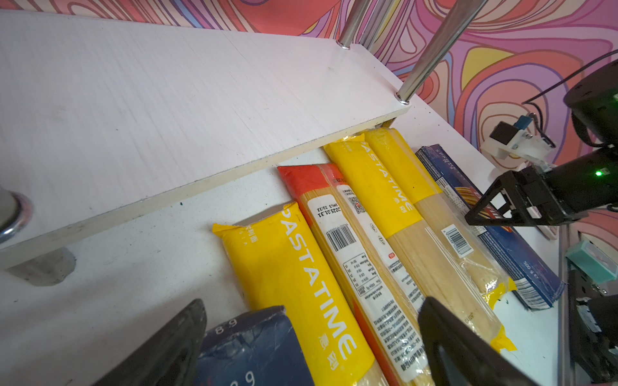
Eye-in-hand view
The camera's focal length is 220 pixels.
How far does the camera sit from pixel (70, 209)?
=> approximately 4.6 inches
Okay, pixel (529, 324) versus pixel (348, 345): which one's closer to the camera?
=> pixel (348, 345)
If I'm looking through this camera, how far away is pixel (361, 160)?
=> approximately 12.1 inches
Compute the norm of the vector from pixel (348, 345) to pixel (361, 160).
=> approximately 8.3 inches
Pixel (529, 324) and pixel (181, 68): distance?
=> approximately 20.3 inches
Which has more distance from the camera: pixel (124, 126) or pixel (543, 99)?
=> pixel (543, 99)
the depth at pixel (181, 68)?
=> approximately 8.4 inches
